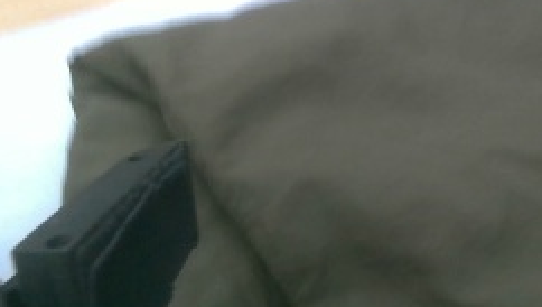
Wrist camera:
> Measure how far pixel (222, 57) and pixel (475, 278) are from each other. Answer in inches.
4.3 inches
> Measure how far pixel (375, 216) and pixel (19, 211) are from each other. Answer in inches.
5.1 inches
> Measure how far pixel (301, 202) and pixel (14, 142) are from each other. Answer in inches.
5.0 inches
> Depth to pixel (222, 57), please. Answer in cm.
17.2 centimetres
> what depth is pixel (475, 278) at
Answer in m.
0.126 metres
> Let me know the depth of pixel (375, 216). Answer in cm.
13.3 centimetres
